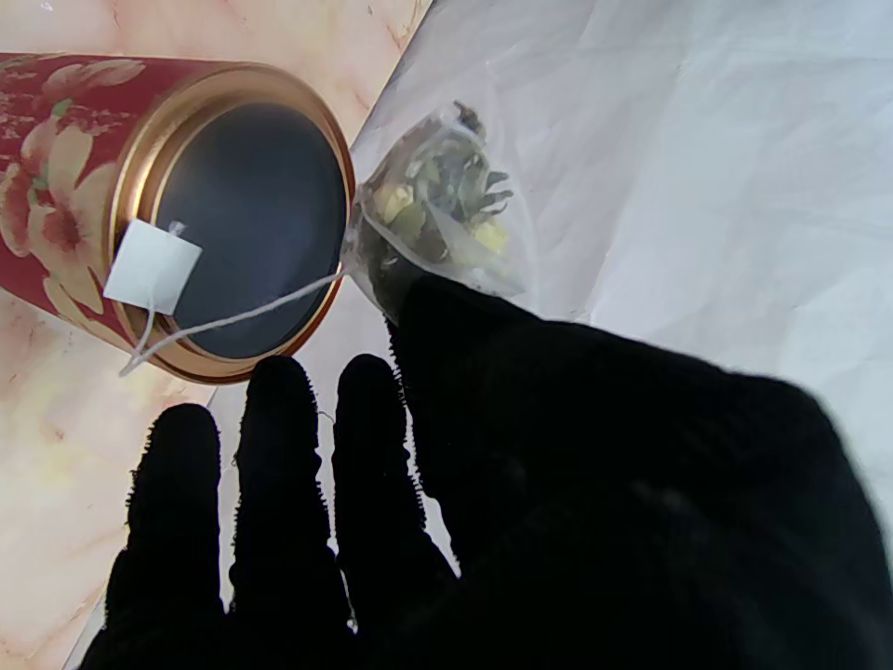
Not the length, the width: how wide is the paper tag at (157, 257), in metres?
Close to 0.019 metres.

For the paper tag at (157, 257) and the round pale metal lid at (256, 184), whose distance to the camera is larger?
The round pale metal lid is the farther one.

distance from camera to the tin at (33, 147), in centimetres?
13.9 centimetres.

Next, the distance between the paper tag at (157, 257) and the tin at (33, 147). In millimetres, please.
Around 51 millimetres.

